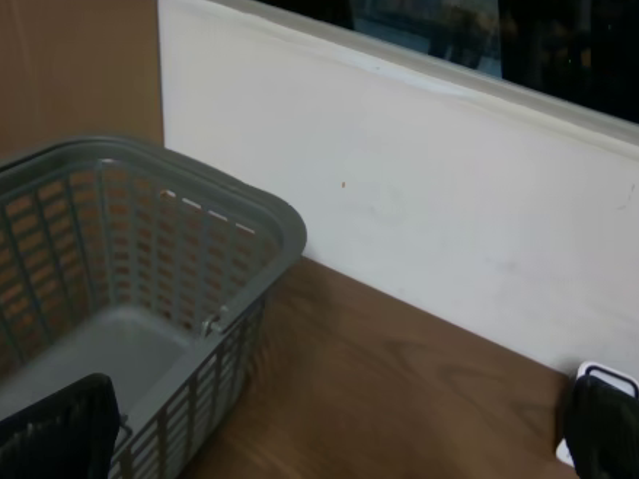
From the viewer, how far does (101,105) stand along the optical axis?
25.90 inches

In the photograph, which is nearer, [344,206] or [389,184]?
[389,184]

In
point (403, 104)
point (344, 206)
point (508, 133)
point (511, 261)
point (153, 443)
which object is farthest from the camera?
point (344, 206)

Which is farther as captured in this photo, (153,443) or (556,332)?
(556,332)

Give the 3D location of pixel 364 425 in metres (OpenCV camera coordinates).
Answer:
(0.058, 0.239, 0.605)

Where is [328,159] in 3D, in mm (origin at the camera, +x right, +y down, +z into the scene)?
(14, -120, 711)

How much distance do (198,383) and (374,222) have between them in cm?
42.0

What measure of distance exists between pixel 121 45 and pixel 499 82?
1.656ft

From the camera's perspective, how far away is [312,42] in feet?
2.045

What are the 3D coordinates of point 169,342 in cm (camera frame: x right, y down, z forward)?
(-20.1, 13.9, 64.4)

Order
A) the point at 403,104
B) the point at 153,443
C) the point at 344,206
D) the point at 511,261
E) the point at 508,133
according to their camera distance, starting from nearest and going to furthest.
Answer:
the point at 153,443 < the point at 508,133 < the point at 403,104 < the point at 511,261 < the point at 344,206

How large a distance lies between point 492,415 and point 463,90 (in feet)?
1.434

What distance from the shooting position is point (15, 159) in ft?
1.494

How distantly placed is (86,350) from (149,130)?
0.352 metres

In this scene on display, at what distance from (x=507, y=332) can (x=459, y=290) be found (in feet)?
0.333

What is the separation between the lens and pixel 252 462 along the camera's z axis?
1.804 ft

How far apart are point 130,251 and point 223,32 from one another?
0.331m

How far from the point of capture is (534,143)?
1.860 ft

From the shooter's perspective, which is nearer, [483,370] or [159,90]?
[483,370]

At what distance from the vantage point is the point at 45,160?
0.479m

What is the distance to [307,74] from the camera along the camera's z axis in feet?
2.134

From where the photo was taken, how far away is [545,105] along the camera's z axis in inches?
22.01

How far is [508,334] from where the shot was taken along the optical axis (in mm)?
729
